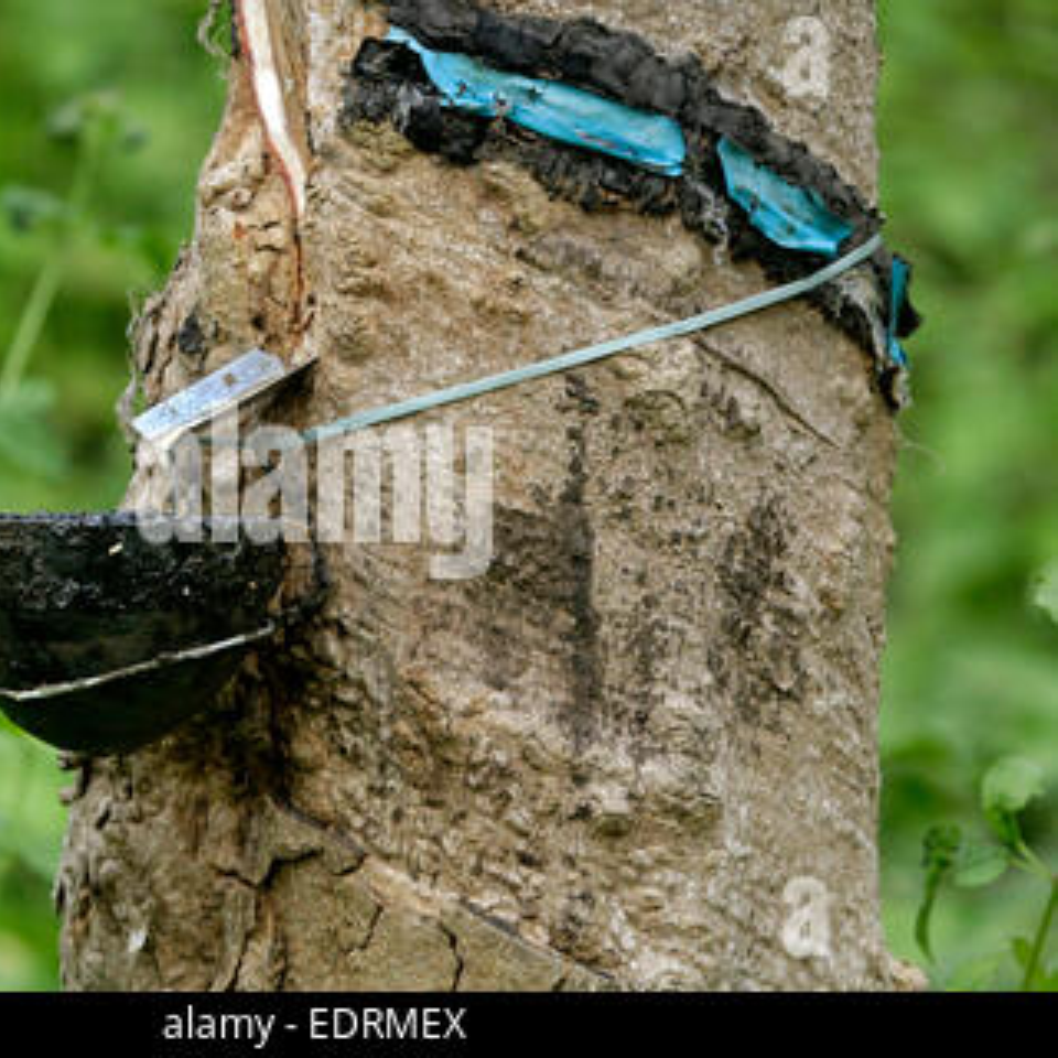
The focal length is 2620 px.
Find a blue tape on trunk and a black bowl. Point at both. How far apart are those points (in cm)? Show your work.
Blue tape on trunk: pixel (553, 110), depth ≈ 99.2 cm
Black bowl: pixel (97, 616), depth ≈ 94.4 cm
Offset across the image ≈ 25.4 cm
Depth offset = 99.2 - 94.4 = 4.8 cm
Distance = √(offset across the image² + depth offset²) = √(25.4² + 4.8²) = 25.8 cm
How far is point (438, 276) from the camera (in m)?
1.00
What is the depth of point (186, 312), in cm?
106.0
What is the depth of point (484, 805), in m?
0.98
